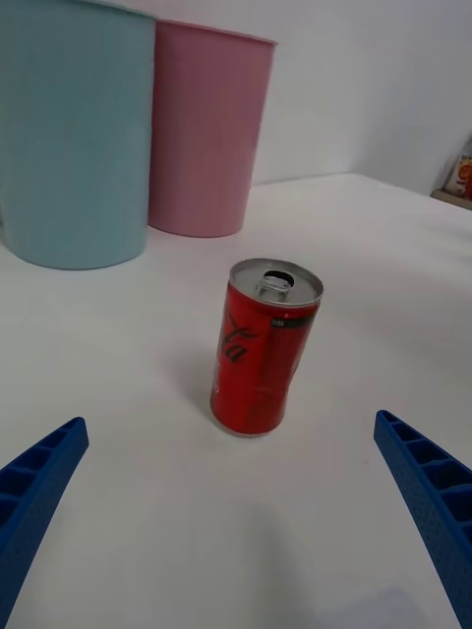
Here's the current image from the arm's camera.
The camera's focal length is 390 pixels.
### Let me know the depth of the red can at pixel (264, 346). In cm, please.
20.5

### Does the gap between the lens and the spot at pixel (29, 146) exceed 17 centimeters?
yes

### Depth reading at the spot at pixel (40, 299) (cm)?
34.4

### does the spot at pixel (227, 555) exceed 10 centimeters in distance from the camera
yes

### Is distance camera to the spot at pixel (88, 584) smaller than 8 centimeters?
no

